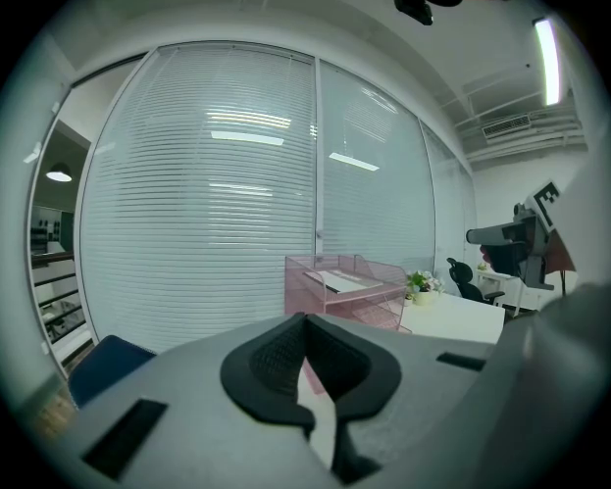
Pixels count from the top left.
Query: distance camera pixel (358,231)
Answer in mm. Digits only.
Result: 705
Query: i need the depth for pixel (180,279)
Answer in mm. Digits only.
Result: 446
Query: Not the pixel distance, the real one: how far is pixel (178,242) from pixel (297,156)? Answer in mm. Digits only.
Result: 599
Query: depth of pixel (178,242)
Answer in mm. Digits only.
Result: 443
Query: How far does pixel (297,156) lie from the point of view of this shot? Answer in mm. Digits only.
Result: 599
